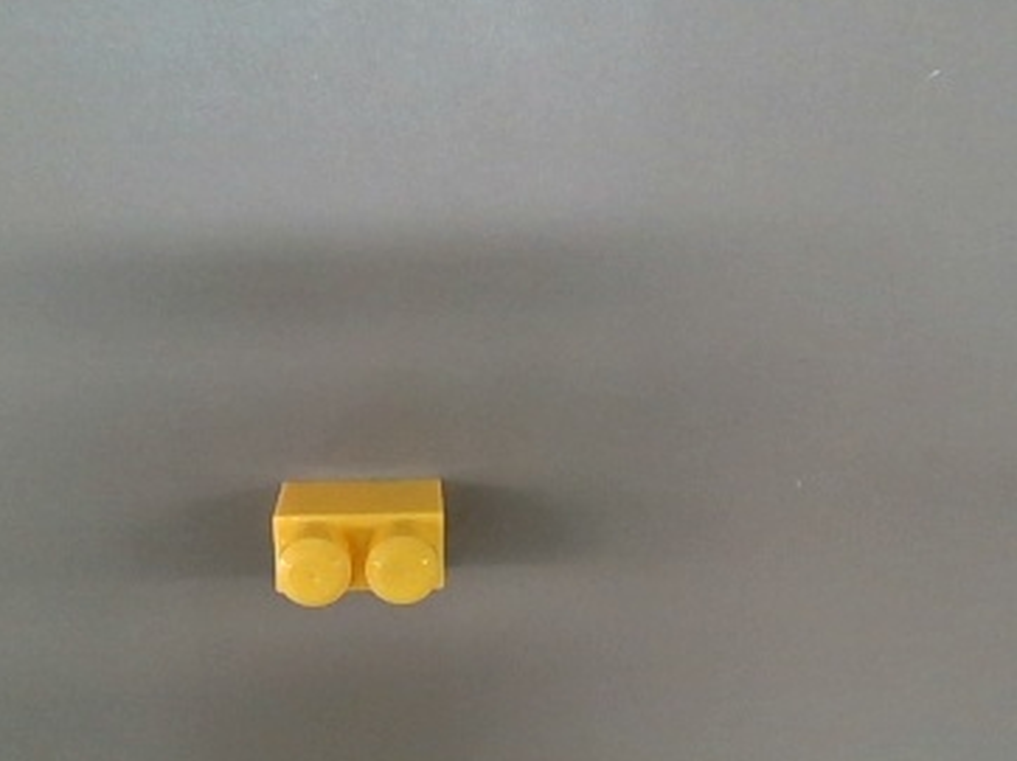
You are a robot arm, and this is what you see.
The distance between the camera and the block comes out to 40.1cm.
The actual length of the block is close to 6.2cm.
A gripper closing on the block needs an opening of about 4.4cm.
